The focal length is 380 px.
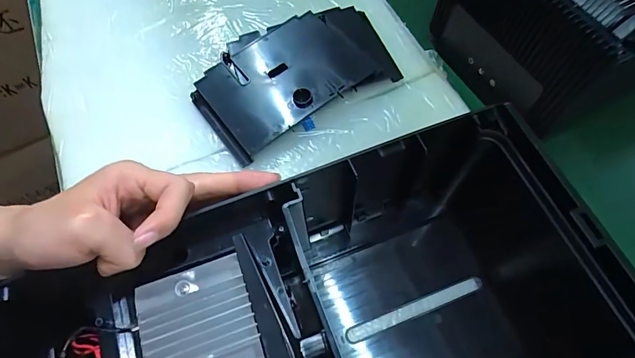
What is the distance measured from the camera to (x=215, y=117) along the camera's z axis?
16.28 inches

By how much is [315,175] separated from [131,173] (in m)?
0.111

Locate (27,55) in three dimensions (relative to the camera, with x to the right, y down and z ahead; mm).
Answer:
(-485, -207, 644)

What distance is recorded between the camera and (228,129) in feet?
1.336

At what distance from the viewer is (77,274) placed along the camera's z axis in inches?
9.87

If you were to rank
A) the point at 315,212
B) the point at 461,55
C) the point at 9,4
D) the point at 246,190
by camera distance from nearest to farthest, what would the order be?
the point at 246,190, the point at 315,212, the point at 461,55, the point at 9,4

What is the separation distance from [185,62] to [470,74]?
1.089ft

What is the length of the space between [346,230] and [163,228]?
180 millimetres

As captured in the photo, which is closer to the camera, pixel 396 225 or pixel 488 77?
pixel 396 225

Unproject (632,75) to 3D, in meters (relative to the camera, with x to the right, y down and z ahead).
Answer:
(0.359, -0.118, 0.437)

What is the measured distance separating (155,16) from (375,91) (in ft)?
1.015

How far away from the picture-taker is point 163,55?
48.0cm

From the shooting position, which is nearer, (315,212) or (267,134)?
(315,212)

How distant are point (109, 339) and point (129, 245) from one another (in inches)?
2.60

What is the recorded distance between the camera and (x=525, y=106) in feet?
1.275

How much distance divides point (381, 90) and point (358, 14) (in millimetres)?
116

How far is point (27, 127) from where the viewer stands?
725mm

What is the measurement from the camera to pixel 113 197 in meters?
0.226

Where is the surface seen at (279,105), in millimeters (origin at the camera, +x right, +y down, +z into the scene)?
(-40, -78, 407)

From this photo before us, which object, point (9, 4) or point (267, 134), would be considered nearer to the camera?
point (267, 134)

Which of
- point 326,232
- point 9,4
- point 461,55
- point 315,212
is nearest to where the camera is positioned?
point 315,212

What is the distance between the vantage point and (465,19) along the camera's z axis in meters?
0.405
